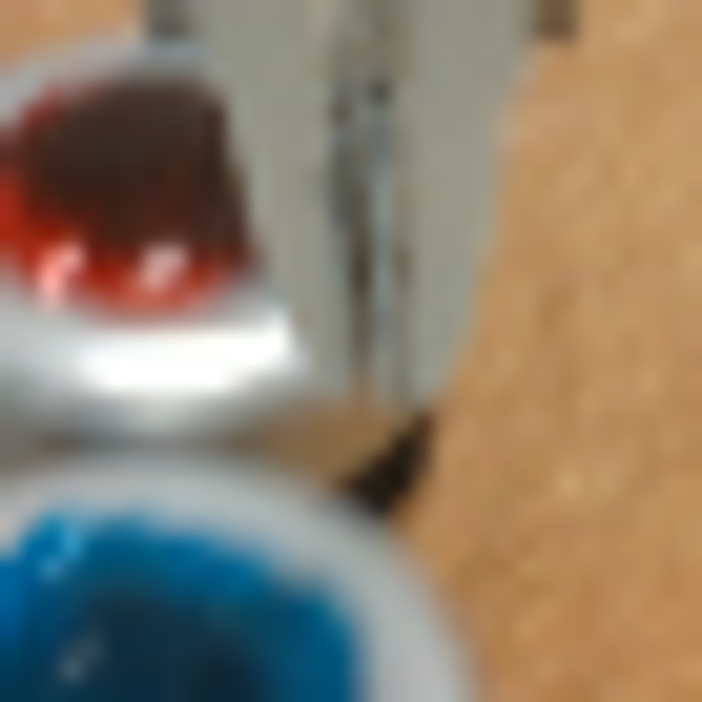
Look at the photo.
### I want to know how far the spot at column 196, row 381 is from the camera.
Depth: 0.232 m.

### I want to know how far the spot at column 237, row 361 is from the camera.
Depth: 0.235 m.

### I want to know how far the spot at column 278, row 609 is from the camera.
Depth: 0.201 m.

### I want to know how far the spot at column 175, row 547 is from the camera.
Depth: 0.205 m.

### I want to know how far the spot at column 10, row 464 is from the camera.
Depth: 0.239 m.

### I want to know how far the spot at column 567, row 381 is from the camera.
Depth: 0.288 m.

